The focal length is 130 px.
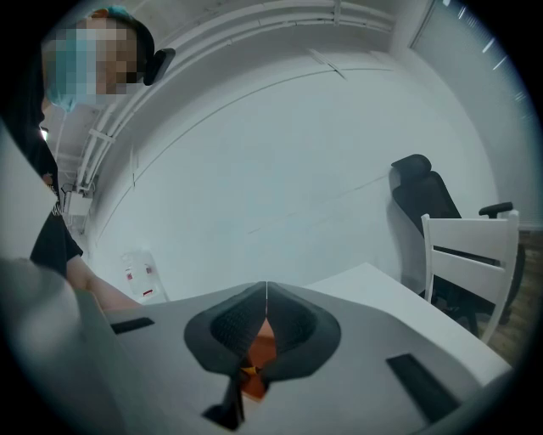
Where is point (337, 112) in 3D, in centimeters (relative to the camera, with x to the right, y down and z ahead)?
(47.1, -74.4, 70.6)

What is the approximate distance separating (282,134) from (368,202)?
2.312ft

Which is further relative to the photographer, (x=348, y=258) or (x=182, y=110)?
(x=182, y=110)

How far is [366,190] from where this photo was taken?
0.674 meters

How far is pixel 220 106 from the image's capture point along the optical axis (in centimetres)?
87.6

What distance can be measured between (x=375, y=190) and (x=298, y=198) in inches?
19.60

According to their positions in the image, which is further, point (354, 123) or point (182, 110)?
point (182, 110)

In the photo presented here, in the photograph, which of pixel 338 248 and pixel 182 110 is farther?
pixel 182 110

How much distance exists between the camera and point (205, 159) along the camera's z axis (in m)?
0.874

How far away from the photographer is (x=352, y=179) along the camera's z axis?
691 millimetres

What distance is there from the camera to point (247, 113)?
0.824 metres

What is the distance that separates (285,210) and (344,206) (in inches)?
14.06

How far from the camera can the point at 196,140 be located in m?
0.901

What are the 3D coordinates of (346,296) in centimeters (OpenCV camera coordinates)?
(23.3, 24.7, 32.6)

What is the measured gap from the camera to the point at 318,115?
2.396 feet

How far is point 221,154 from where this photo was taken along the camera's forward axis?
84.9 centimetres

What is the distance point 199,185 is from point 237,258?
1.970 ft
